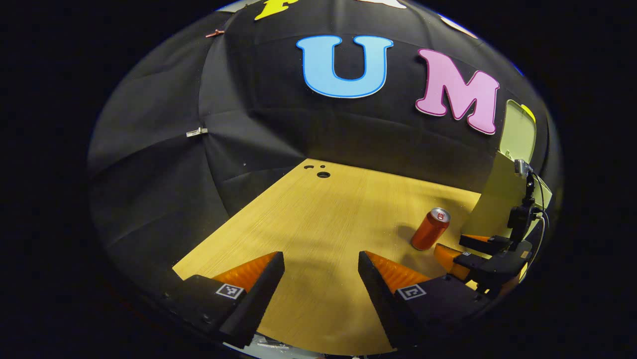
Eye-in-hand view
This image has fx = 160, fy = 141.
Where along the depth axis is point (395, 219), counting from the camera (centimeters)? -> Maybe 42.1 centimeters.
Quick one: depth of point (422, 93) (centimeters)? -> Point (422, 93) sits about 36.5 centimeters away.
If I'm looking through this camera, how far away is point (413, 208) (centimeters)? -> 46.0 centimeters.
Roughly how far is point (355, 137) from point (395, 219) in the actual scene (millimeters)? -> About 362 millimeters, straight-line.
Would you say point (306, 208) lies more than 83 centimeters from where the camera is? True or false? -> False
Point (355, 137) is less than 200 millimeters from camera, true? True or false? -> False
